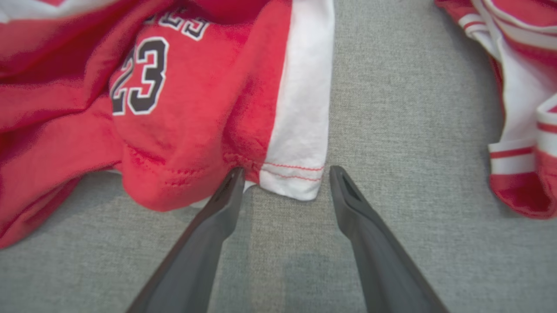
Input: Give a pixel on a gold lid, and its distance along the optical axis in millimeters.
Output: No gold lid in view, so I can't say.
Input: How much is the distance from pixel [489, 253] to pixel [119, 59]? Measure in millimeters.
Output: 196 mm.
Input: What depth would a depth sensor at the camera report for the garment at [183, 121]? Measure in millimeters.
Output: 74 mm.
